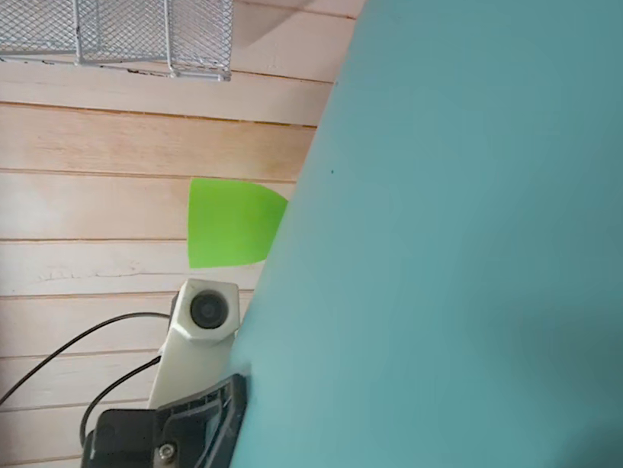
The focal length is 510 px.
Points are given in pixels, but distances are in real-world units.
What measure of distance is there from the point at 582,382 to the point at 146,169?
584 millimetres

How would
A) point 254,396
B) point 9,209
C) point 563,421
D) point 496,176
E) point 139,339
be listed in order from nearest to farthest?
point 563,421
point 496,176
point 254,396
point 9,209
point 139,339

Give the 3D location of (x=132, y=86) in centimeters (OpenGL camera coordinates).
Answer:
(-18.3, 14.8, -58.3)

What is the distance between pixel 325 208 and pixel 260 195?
0.311 metres

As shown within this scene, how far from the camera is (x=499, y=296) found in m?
0.108

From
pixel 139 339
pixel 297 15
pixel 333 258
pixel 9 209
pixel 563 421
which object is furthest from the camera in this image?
pixel 139 339

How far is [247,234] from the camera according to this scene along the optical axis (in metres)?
0.495

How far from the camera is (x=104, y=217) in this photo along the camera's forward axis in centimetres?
63.2

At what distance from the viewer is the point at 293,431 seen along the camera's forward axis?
19.0 centimetres

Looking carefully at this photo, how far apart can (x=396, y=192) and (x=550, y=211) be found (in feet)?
0.204

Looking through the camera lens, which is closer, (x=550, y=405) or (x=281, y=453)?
(x=550, y=405)

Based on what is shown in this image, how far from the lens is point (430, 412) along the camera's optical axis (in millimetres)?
122

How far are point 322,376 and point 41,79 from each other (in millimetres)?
518

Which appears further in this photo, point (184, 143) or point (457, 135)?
point (184, 143)

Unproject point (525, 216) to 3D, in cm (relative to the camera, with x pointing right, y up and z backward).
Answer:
(4.6, 0.4, -10.3)

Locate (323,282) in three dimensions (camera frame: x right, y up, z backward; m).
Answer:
(0.006, -0.016, -0.191)

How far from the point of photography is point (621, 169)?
0.269ft

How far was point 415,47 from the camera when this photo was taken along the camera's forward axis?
0.160 m

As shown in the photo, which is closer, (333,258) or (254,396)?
(333,258)

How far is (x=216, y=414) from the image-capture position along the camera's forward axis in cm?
23.5

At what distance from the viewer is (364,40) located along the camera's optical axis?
19.5cm

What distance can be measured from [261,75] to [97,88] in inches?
6.56

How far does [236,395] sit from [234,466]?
0.121 feet
